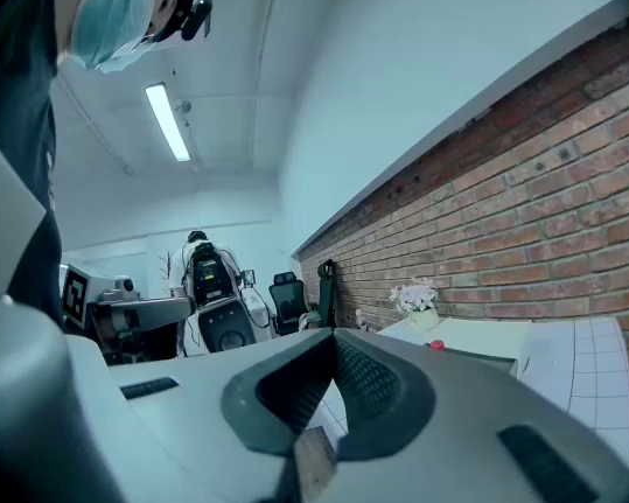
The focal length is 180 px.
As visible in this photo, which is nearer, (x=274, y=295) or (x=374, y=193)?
(x=374, y=193)

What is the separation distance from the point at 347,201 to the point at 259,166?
101.15 inches

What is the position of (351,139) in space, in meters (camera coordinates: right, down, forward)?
(0.195, -0.611, 0.843)

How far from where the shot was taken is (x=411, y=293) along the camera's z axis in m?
0.609

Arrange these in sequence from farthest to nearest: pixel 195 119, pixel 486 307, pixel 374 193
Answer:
pixel 195 119 → pixel 374 193 → pixel 486 307

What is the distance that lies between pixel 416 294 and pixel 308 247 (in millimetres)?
1823

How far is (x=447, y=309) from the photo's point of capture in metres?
0.618

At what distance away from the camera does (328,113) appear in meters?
1.022

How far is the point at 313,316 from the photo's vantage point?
1607 millimetres

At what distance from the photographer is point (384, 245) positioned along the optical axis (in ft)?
3.150

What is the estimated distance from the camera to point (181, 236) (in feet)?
8.481

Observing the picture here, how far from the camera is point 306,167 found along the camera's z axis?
158.7 cm

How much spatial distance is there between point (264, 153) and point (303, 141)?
4.622 ft

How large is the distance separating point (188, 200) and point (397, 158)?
3324 mm

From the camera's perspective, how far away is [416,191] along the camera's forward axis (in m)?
0.692

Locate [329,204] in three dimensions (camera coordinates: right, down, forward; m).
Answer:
(0.107, -0.335, 1.233)

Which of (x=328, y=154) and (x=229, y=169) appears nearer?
(x=328, y=154)
